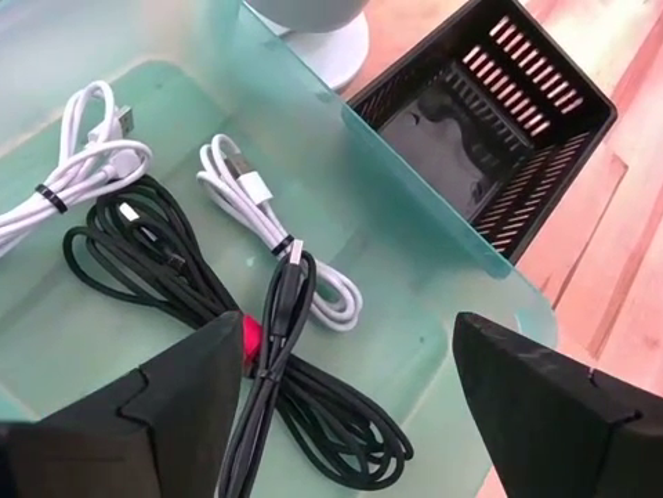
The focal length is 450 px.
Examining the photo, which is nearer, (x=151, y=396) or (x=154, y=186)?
(x=151, y=396)

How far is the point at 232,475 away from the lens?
0.177 metres

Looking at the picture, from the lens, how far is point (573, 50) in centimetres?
37.2

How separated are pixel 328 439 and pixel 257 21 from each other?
0.628 feet

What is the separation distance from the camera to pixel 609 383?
0.071 m

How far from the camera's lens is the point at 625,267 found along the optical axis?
328mm

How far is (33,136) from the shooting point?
21.1 centimetres

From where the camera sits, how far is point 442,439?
0.804 ft

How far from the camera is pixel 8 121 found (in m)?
0.208

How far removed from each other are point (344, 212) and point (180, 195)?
91mm

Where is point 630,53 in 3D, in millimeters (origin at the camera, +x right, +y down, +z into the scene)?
(259, -169, 398)

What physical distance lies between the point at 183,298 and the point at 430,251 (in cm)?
12.8

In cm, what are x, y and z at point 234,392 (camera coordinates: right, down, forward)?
(-2.0, 3.0, 9.2)

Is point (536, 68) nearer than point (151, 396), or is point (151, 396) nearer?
point (151, 396)

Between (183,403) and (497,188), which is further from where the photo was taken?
(497,188)

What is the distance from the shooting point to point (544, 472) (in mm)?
73

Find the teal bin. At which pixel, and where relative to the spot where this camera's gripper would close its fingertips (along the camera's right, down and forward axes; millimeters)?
(445,222), offset (48, -33, 103)

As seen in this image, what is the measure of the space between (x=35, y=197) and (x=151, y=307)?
0.070 meters
